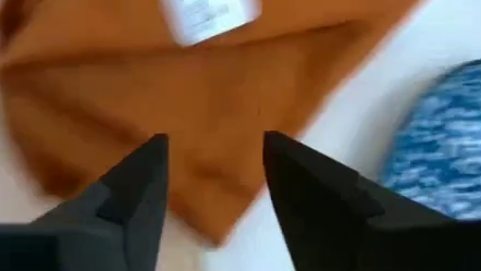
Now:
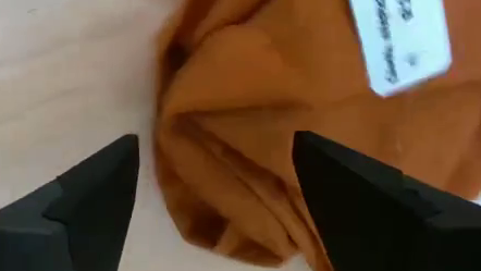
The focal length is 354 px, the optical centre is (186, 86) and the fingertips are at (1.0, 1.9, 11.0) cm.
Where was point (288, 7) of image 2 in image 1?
out of view
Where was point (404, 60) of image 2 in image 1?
[218, 10]
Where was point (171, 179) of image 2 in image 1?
[19, 133]
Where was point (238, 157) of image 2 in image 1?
[78, 110]
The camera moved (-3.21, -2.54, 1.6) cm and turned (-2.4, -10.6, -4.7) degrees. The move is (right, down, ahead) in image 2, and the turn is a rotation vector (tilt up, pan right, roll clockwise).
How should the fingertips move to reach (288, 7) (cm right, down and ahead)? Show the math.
Same point in image 1: out of view, so can't triangulate
Estimated depth ≈ 11.4 cm
Right of the camera = (x - centre x) · depth / focal length = (288 - 186) · 11.4 / 354 = 3.3 cm
Down from the camera = (y - centre y) · depth / focal length = (7 - 86) · 11.4 / 354 = -2.5 cm
From the fingertips = (right, down, depth) - fingertips = (3.3, -2.5, 11.4) - (1.0, 1.9, 11.0) = (2.3, -4.4, 0.4) cm
If I closed now, would that point be between the fingertips? no
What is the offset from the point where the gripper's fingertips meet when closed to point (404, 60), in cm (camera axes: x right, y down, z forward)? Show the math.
Same point in image 1: (218, 10)
Lens distortion: small
With the camera's turn undone = (218, 10) rotated by (2.4, 10.6, 4.7) degrees = (294, -3)
Parallax in x = 294 - 404 = -110 px
Pixels from centre = 294 - 186 = 108 px
Depth = (focal length · move right - pixels from centre · move ahead) / parallax = (354 · (-3.21) - 108 · 1.6) / (-110) = (-1136.34 - 172.8) / (-110) = -1309.14 / (-110) = 11.9 cm
Right of the camera = (x - centre x) · depth / focal length = (404 - 186) · 11.9 / 354 = 7.3 cm
Down from the camera = (y - centre y) · depth / focal length = (60 - 86) · 11.9 / 354 = -0.9 cm
From the fingertips = (right, down, depth) - fingertips = (7.3, -0.9, 11.9) - (1.0, 1.9, 11.0) = (6.3, -2.8, 0.9) cm
If I closed now, would that point be between the fingertips? no
